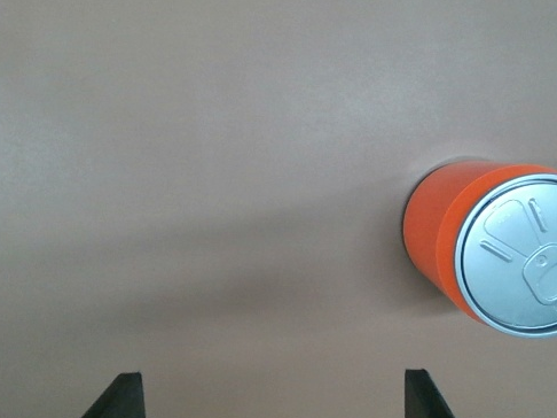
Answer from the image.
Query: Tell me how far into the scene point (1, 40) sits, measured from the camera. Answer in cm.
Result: About 62.9 cm
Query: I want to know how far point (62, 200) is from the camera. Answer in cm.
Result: About 65.4 cm
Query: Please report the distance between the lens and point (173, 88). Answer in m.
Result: About 0.622 m
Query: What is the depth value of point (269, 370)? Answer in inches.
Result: About 26.4 in
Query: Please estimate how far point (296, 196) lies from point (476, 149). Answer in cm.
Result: About 26.0 cm
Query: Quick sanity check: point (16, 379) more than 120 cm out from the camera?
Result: No
